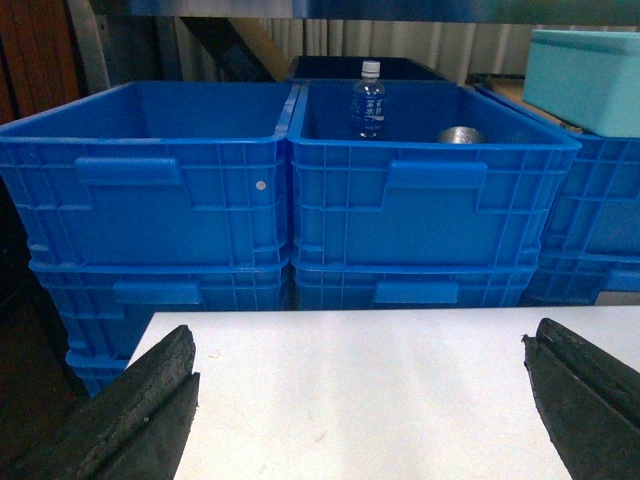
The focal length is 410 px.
Query: distance camera the spot at <495, 136>
(Unit: centimetres) Just the number.
Result: 61.7
Query: distance camera the spot at <342, 212>
(Unit: centimetres) Just the number.
Result: 45.6
Query: distance camera the spot at <616, 457>
(Unit: centimetres) Just the number.
Result: 7.5
Query: distance camera the spot at <326, 338>
(Unit: centimetres) Just the number.
Result: 46.1
Query: distance camera the spot at <607, 319>
(Unit: centimetres) Just the number.
Result: 50.1
